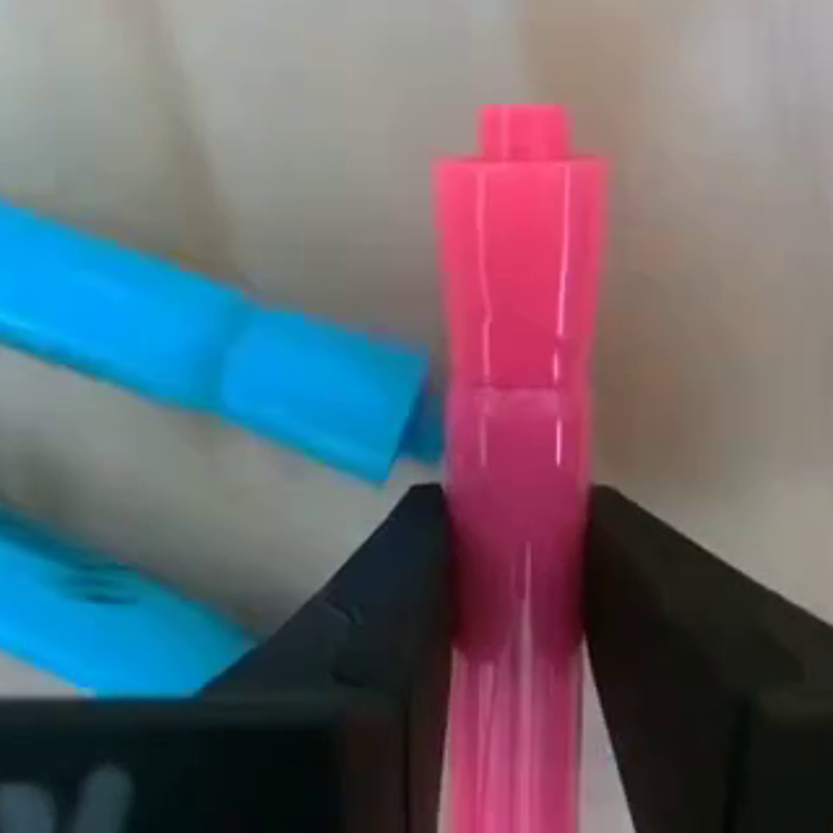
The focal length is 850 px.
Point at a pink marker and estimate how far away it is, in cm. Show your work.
Position in the image: (514, 420)
Edge pixels: (446, 468), (589, 468)
Size in the image = 589 − 446 = 143 px
Actual size ≈ 1.6 cm
Depth = focal length × actual size / size in the image = 850 × 1.6 / 143 = 9.5 cm
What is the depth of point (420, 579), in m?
0.078
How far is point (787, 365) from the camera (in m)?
0.113
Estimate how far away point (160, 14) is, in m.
0.108
